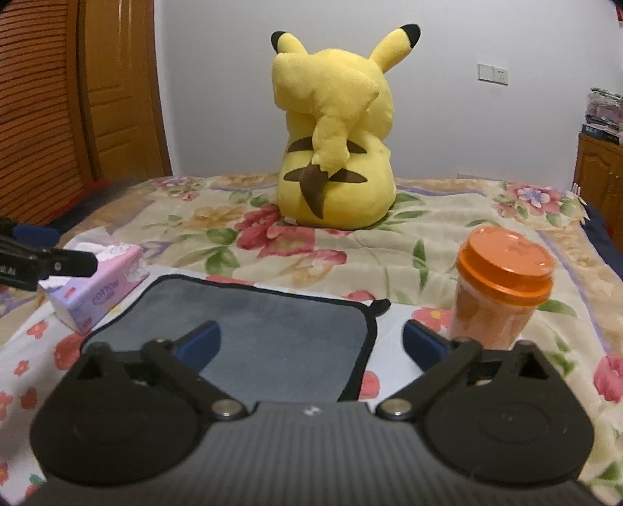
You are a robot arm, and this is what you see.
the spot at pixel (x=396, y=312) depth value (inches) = 12.7
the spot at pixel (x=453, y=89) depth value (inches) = 45.2
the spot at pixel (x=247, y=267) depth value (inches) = 18.0
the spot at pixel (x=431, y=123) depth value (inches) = 50.3
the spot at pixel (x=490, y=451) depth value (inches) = 1.4
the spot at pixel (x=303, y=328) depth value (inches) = 11.7
